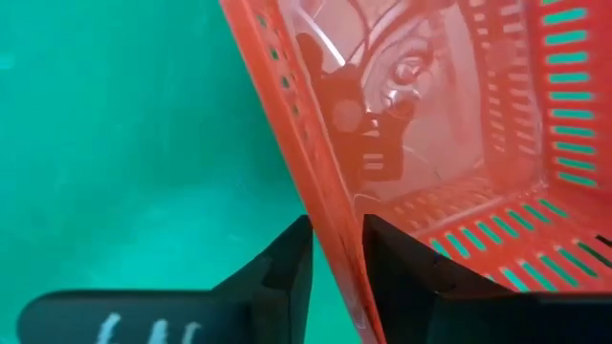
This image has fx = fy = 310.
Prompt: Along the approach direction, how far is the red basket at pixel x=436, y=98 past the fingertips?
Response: 0.034 m

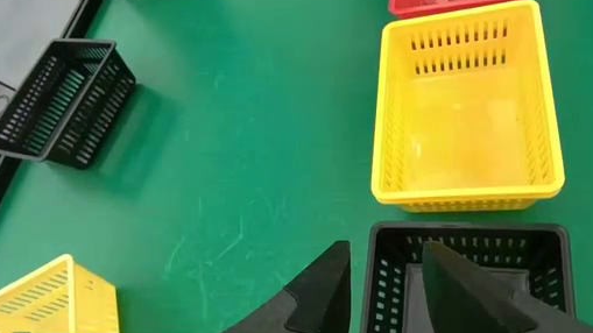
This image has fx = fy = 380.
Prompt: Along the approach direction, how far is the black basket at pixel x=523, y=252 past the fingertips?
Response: 0.117 m

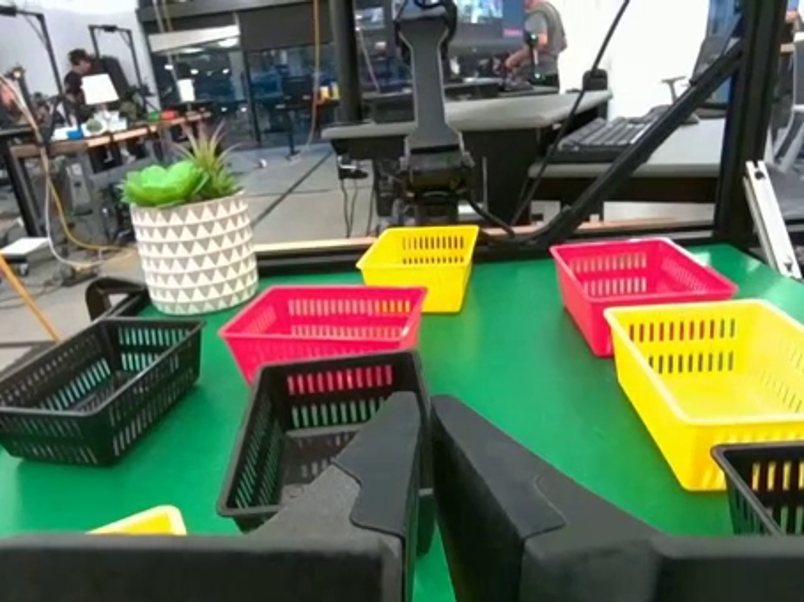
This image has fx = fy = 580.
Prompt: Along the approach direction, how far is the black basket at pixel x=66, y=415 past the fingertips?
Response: 0.231 m

